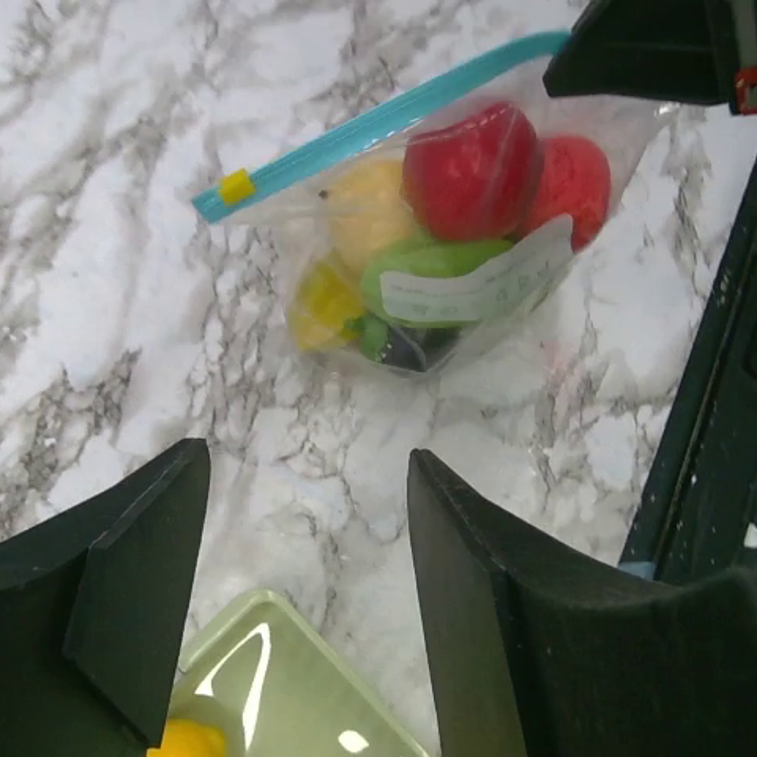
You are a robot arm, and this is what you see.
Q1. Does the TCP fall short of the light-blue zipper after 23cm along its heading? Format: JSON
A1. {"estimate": false}

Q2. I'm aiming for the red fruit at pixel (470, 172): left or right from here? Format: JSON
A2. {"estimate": "right"}

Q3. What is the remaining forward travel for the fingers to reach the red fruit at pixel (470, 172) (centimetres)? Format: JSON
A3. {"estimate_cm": 18.7}

